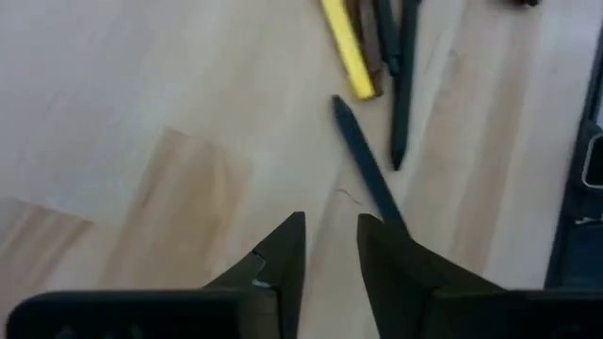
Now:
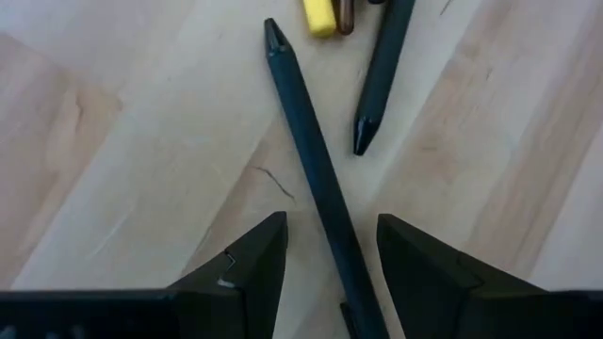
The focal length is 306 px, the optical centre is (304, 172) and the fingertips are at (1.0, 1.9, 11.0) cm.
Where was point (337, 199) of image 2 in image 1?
[388, 199]
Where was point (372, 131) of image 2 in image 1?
[402, 154]
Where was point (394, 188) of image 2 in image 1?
[415, 187]
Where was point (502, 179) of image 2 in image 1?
[471, 169]
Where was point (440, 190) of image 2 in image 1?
[440, 183]
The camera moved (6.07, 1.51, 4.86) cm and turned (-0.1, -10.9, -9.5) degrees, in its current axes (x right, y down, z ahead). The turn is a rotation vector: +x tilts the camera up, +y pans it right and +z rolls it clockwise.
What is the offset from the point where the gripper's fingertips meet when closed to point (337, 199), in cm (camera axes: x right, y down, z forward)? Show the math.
Same point in image 1: (388, 199)
Lens distortion: small
Corrected for the turn = (388, 199) rotated by (0.1, 10.9, 9.5) degrees = (448, 220)
Disparity in x = 448 − 337 = 111 px
Pixels from centre = 448 − 304 = 144 px
Depth = (focal length × move right − pixels from centre × move ahead) / disparity = (306 × 6.07 − 144 × 4.86) / 111 = (1857.42 − 699.84) / 111 = 1157.58 / 111 = 10.4 cm
Right of the camera = (x − centre x) × depth / focal length = (337 − 304) × 10.4 / 306 = 1.1 cm
Down from the camera = (y − centre y) × depth / focal length = (199 − 172) × 10.4 / 306 = 0.9 cm
Offset = (right, down, depth) − fingertips = (1.1, 0.9, 10.4) − (1.0, 1.9, 11.0) = (0.1, -1.0, -0.6) cm
If I closed now, would that point be between the fingertips? maybe
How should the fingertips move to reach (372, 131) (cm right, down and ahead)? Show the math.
Same point in image 1: (402, 154)
Lens distortion: small
Corrected for the turn = (402, 154) rotated by (0.1, 10.9, 9.5) degrees = (473, 175)
Disparity in x = 473 − 372 = 101 px
Pixels from centre = 473 − 304 = 169 px
Depth = (focal length × move right − pixels from centre × move ahead) / disparity = (306 × 6.07 − 169 × 4.86) / 101 = (1857.42 − 821.34) / 101 = 1036.08 / 101 = 10.3 cm
Right of the camera = (x − centre x) × depth / focal length = (372 − 304) × 10.3 / 306 = 2.3 cm
Down from the camera = (y − centre y) × depth / focal length = (131 − 172) × 10.3 / 306 = -1.4 cm
Offset = (right, down, depth) − fingertips = (2.3, -1.4, 10.3) − (1.0, 1.9, 11.0) = (1.3, -3.3, -0.7) cm
If I closed now, would that point be between the fingertips? no
